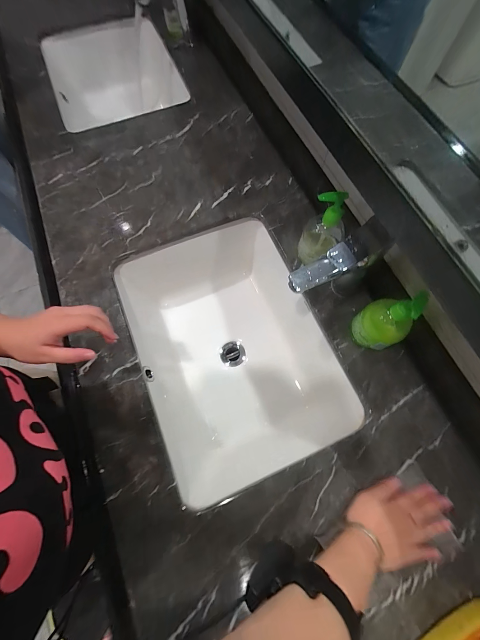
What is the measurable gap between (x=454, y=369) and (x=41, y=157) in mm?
939

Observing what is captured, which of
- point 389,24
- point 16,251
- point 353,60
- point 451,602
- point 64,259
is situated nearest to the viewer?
point 451,602

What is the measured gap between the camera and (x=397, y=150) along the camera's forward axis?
65.5cm

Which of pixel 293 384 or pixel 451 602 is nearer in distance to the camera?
pixel 451 602

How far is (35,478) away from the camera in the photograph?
0.782ft

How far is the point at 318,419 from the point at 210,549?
286 millimetres

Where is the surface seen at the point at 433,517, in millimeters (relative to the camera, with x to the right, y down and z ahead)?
(272, 277, 375)

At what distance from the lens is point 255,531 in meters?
0.378

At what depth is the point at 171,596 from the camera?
356mm

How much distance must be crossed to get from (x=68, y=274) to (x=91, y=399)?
244 mm

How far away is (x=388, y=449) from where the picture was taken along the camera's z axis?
415mm

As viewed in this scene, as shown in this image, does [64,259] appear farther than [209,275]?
No

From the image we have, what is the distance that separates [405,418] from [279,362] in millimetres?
268

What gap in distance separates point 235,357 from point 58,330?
0.409 m

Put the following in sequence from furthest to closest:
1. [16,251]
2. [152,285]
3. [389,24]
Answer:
[16,251]
[389,24]
[152,285]

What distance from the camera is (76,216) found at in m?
0.559

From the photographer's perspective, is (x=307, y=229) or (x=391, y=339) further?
(x=307, y=229)

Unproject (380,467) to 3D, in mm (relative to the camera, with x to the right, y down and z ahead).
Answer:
(213, 224, 404)

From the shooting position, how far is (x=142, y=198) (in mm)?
569

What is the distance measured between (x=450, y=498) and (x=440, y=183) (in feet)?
2.096

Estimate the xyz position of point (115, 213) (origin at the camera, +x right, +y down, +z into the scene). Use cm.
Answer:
(-25.9, -22.2, 55.5)

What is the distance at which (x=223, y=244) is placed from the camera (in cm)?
62.0

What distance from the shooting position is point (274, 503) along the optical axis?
39.1 cm
